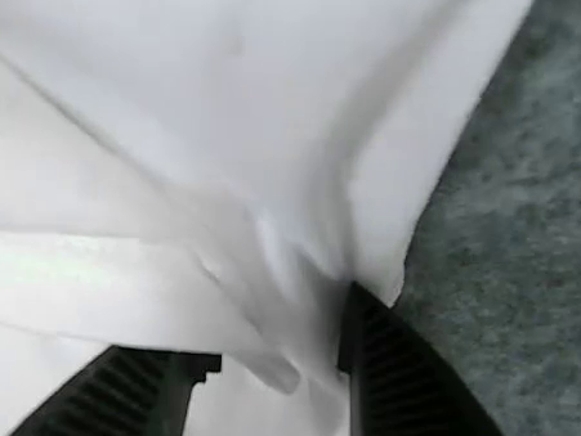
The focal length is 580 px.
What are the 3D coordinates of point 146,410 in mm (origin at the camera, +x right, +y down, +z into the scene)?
(-23, 31, 92)

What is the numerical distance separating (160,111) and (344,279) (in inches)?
2.01

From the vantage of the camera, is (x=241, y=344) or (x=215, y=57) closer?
(x=215, y=57)

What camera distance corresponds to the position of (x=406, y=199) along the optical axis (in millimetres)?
110

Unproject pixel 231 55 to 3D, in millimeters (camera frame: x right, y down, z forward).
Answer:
(-10, -28, 102)

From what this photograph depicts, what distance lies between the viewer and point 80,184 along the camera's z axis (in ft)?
0.389

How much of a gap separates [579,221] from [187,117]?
74mm

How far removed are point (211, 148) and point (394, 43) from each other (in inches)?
1.55

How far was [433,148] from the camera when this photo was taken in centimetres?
10.3

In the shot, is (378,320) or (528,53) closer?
(528,53)

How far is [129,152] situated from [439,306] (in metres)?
0.073

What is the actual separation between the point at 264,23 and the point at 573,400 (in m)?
0.111

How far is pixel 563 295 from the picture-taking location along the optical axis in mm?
121

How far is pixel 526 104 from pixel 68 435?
0.088m

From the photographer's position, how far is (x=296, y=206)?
116mm

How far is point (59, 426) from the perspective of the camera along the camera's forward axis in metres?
0.088

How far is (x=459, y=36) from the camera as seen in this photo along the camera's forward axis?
3.61 inches

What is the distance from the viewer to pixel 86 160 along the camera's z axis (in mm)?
117

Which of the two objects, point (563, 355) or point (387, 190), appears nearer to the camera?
point (387, 190)

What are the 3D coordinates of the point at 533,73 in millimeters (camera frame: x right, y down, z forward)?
(38, -22, 94)

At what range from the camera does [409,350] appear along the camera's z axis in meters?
0.107
